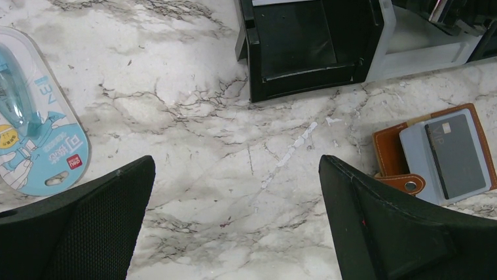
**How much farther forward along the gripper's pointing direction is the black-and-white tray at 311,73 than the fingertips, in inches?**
approximately 5.0in

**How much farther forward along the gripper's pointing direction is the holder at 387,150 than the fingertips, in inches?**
approximately 3.1in

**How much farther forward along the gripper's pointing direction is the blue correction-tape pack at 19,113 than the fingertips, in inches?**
approximately 3.6in

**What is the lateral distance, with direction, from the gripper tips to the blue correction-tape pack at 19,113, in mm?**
200mm to the left

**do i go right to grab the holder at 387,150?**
yes

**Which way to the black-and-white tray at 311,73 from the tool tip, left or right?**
right

